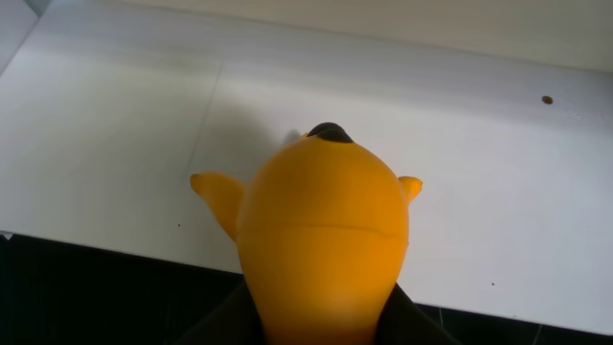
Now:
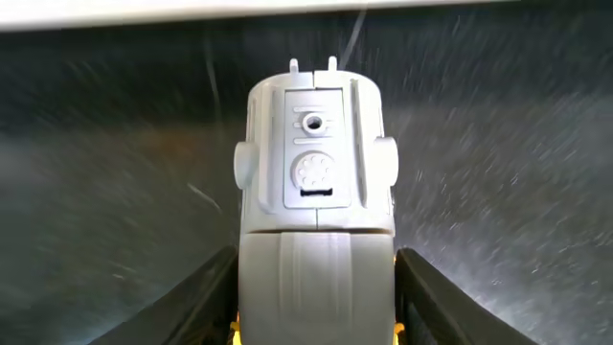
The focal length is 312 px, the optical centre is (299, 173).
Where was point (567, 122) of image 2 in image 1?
out of view
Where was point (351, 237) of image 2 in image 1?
moved
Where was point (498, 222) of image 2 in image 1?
out of view
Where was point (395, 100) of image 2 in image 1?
out of view
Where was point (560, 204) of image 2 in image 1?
out of view
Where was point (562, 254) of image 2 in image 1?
out of view
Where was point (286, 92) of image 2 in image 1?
out of view
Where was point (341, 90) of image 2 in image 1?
out of view
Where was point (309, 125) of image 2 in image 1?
out of view
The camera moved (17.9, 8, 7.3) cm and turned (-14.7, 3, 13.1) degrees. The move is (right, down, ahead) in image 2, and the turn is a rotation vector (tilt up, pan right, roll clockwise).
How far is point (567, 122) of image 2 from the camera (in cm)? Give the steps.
In image 1: out of view, so can't triangulate
Depth by eye ≈ 20.8 cm
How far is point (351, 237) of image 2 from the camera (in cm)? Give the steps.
In image 1: it moved, so can't triangulate
Depth by eye ≈ 8.1 cm
